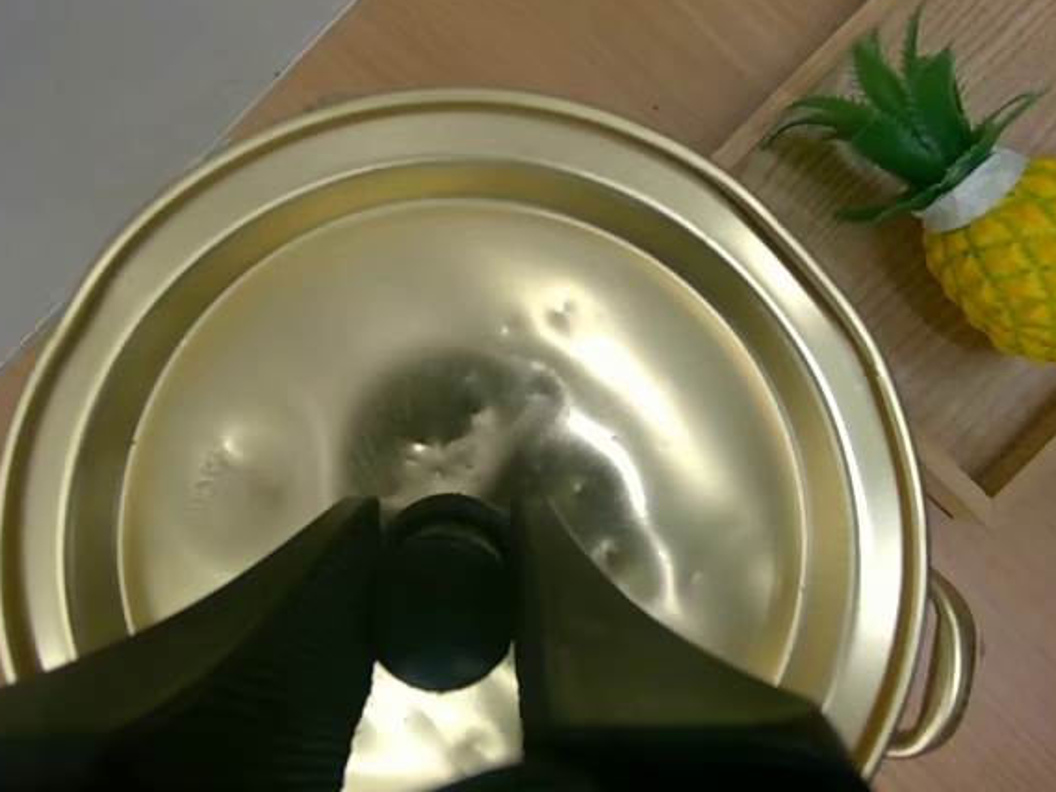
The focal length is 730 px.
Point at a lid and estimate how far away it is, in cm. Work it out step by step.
Position in the image: (496, 299)
Opposite edges: (41, 361), (908, 454)
Apparent size = √((908 - 41)² + (454 - 361)²) = 872 px
Real size ≈ 15.8 cm
Distance from the camera = focal length × real size / apparent size = 730 × 15.8 / 872 = 13.2 cm
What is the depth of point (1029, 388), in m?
0.262
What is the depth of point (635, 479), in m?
0.142
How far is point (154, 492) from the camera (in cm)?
14.2
